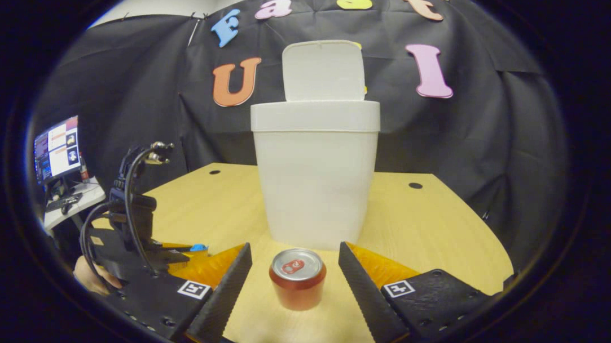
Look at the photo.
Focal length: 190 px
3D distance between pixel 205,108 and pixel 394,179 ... 104.1 centimetres
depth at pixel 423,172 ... 68.4 centimetres
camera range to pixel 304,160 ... 26.1 centimetres
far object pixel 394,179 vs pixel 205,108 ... pixel 205,108
